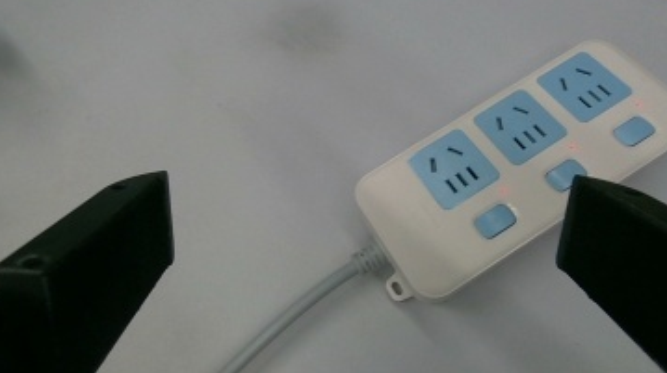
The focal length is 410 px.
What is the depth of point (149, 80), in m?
0.30
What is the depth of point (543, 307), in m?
0.20
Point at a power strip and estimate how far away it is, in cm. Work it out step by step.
Location: (463, 197)
Opposite edges: (385, 250), (649, 74)
Size in the image = √((649 - 385)² + (250 - 74)²) = 317 px
True size ≈ 16.4 cm
Depth = focal length · true size / size in the image = 410 · 16.4 / 317 = 21.2 cm
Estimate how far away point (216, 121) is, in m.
0.27
